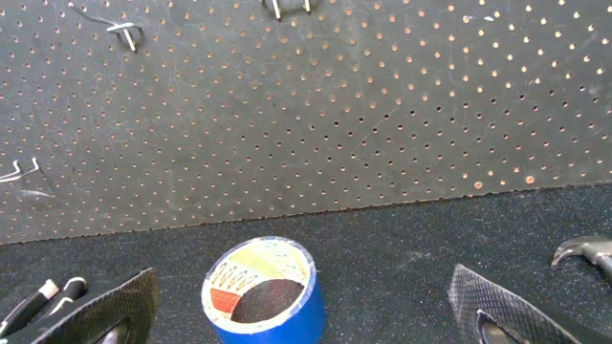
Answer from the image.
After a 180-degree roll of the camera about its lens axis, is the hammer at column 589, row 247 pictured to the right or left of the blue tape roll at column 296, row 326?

left

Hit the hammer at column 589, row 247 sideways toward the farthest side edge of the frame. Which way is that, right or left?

left

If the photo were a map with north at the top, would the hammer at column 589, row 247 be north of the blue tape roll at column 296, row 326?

yes

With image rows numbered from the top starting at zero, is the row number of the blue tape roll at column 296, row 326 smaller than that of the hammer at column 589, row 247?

no

